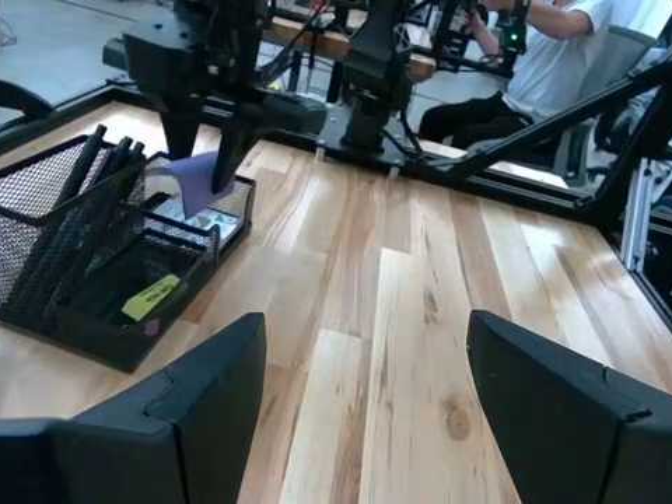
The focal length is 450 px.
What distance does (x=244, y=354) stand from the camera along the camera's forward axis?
0.278ft

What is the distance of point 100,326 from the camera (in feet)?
0.94

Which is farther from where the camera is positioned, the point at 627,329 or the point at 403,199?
the point at 403,199

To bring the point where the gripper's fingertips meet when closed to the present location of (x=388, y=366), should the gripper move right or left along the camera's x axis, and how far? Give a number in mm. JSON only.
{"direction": "right", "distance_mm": 31}

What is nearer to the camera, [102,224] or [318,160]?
[102,224]

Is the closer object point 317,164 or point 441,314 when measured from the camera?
point 441,314

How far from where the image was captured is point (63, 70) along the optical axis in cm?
293.6

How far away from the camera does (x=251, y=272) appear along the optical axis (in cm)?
40.7

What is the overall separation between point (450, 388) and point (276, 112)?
0.833 ft

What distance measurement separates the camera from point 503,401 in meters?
0.09

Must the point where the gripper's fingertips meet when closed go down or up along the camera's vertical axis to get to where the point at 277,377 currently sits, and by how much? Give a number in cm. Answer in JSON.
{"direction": "down", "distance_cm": 7.0}

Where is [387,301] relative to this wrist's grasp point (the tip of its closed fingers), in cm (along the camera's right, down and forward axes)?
(3.7, 2.6, 30.6)

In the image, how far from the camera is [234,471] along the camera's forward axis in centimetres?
8.1

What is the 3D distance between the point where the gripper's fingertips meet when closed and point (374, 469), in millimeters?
208

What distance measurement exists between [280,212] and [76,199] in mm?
256

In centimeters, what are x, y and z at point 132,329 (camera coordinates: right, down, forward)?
(-13.4, 5.1, 29.6)

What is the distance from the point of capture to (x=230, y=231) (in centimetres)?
43.0

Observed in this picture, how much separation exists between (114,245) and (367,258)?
239mm

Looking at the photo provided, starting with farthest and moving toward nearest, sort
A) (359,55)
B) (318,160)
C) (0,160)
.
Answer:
1. (318,160)
2. (359,55)
3. (0,160)

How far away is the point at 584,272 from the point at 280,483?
0.45 meters

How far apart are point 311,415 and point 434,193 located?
1.345 feet

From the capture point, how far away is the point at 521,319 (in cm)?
43.7

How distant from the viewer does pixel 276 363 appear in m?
0.33

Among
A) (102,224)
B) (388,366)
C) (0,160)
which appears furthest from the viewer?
(0,160)

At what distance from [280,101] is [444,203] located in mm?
321

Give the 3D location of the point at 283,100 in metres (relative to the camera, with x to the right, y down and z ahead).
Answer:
(-0.041, -0.119, 0.356)

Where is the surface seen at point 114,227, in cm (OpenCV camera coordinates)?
(-15.5, -1.7, 31.5)
